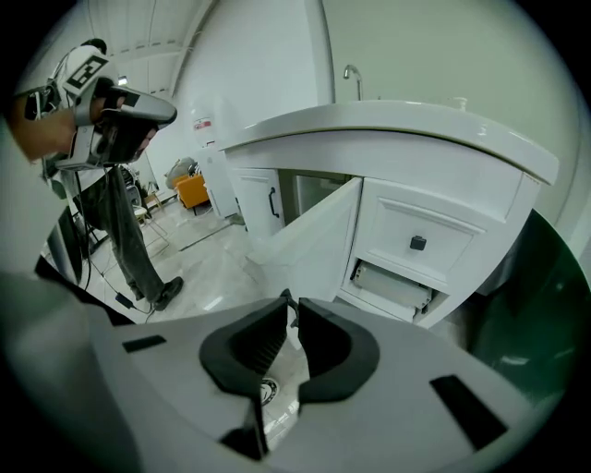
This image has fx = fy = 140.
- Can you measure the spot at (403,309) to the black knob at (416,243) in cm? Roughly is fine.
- 33 cm.
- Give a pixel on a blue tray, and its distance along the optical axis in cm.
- There isn't a blue tray in this view.
